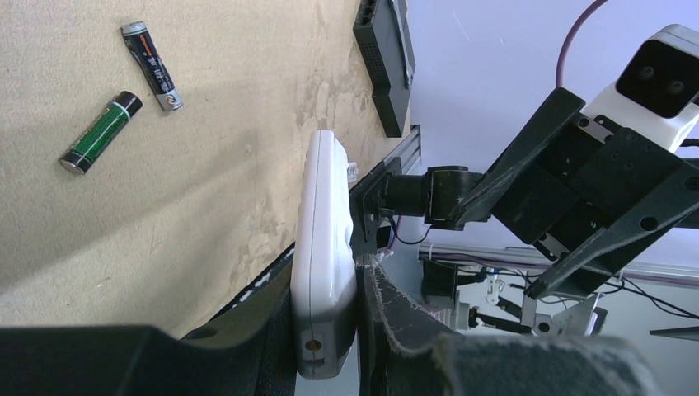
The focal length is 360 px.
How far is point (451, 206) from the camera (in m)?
0.467
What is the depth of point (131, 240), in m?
0.175
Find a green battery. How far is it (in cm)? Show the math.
Location: (86, 150)
Endpoints: (69, 170), (134, 94)
Size in the image = √((134 − 69)² + (170 − 94)²) = 100 px
Real size ≈ 4.3 cm
Depth = focal length × real size / size in the image = 360 × 4.3 / 100 = 15.5 cm
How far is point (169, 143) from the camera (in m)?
0.193
